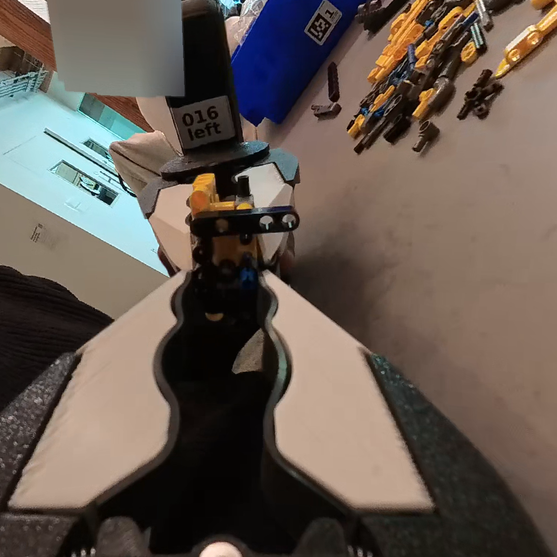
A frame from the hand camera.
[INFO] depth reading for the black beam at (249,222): 14.4 centimeters
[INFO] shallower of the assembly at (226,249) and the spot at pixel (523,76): the assembly at (226,249)
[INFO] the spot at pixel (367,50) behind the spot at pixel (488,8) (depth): 17.4 centimeters
